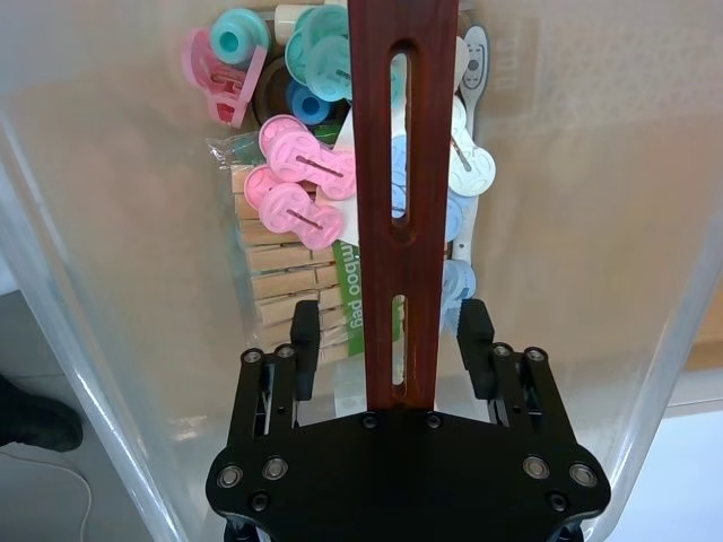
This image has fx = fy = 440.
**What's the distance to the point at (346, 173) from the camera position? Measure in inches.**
9 in

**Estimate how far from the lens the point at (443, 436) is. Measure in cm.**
12 cm

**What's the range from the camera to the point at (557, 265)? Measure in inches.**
12 in

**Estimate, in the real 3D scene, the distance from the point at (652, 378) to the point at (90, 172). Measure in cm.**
43 cm

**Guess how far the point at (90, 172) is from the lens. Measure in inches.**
10 in

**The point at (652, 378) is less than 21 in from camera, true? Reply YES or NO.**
YES

